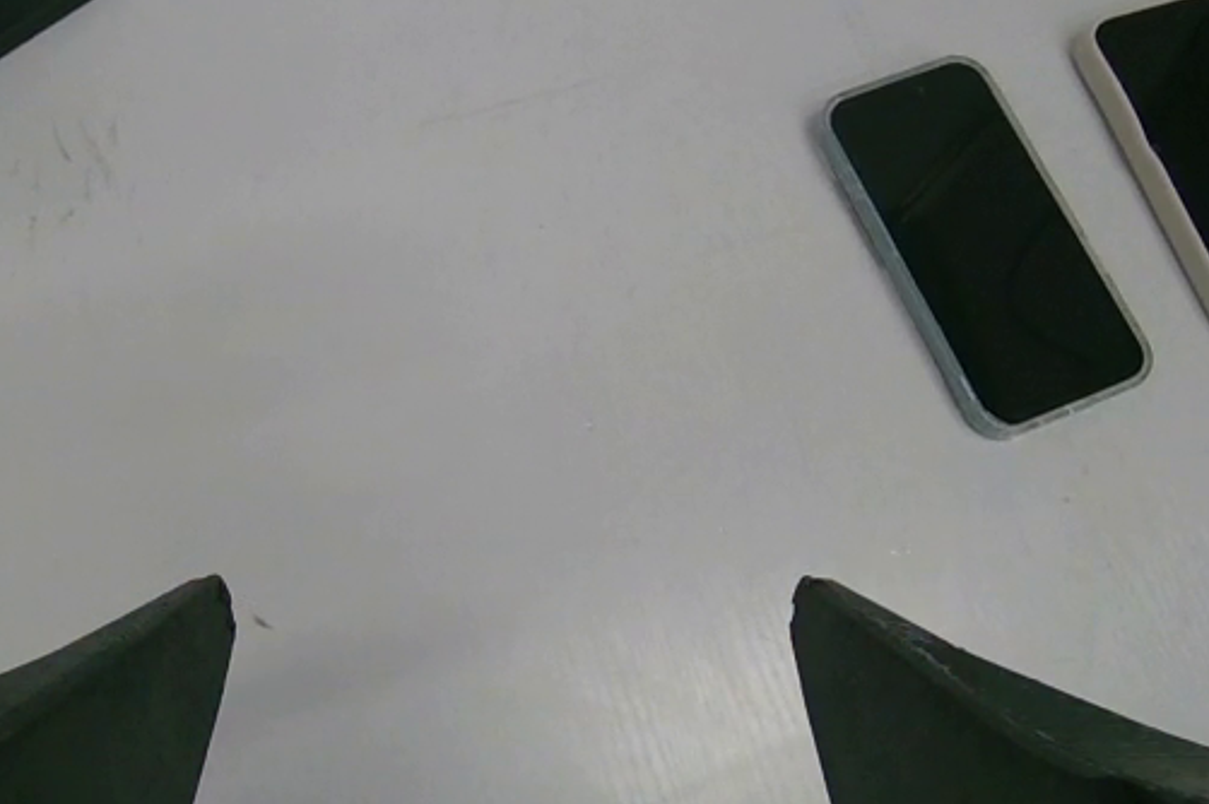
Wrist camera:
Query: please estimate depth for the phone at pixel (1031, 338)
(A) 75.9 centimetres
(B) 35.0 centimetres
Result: B
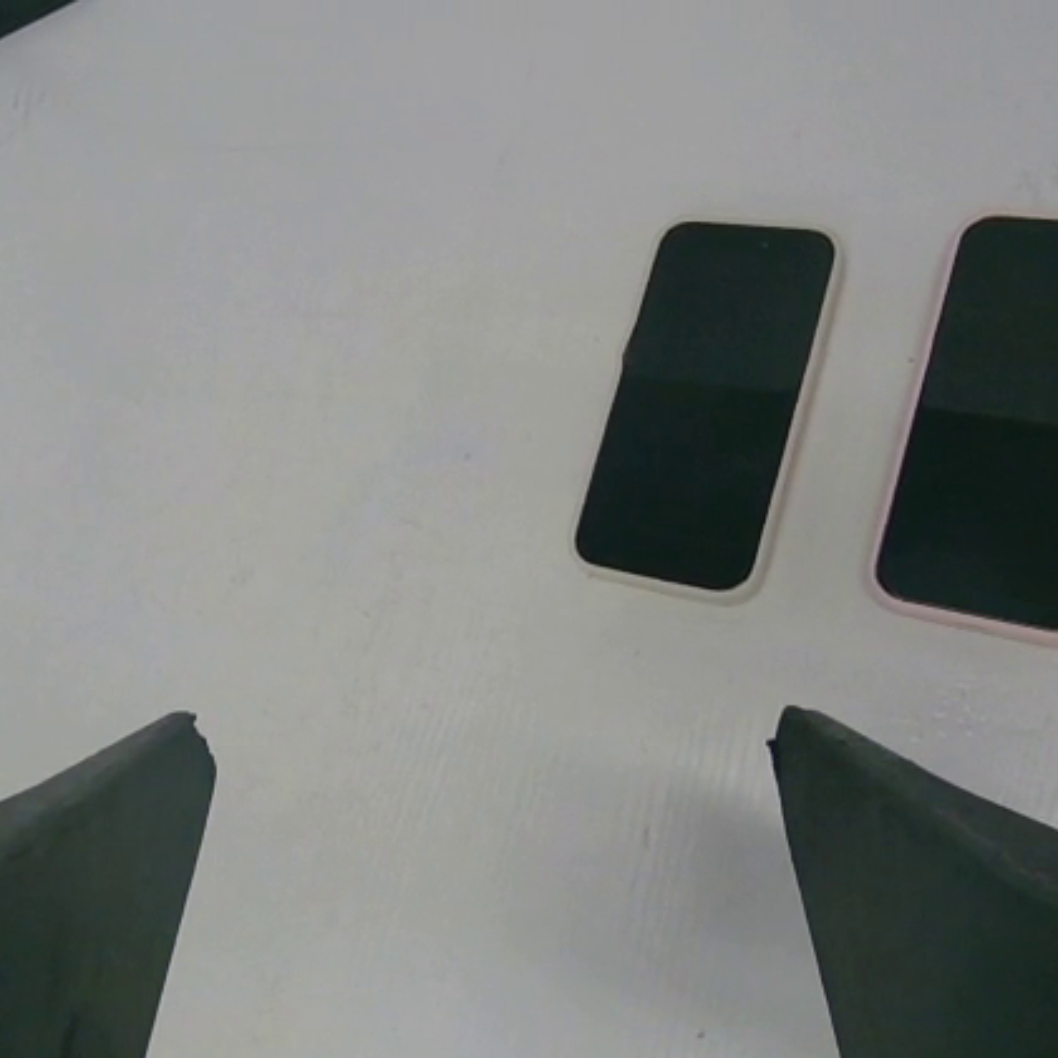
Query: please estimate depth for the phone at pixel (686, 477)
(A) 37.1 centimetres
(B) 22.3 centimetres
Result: A
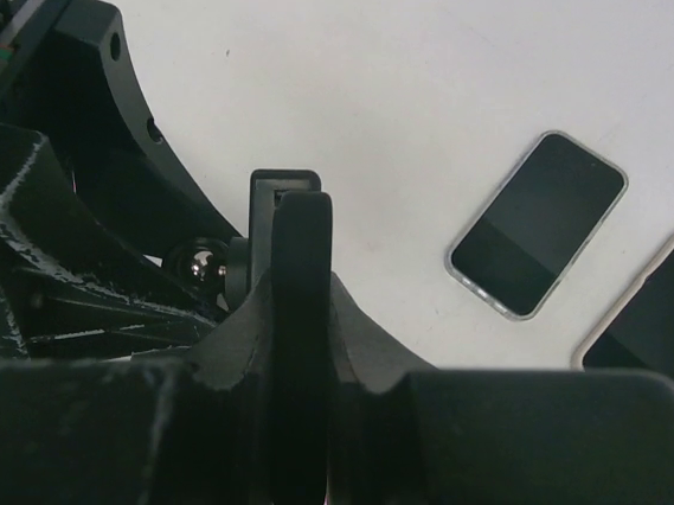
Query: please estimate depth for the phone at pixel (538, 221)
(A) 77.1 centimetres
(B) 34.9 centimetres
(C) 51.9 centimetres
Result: B
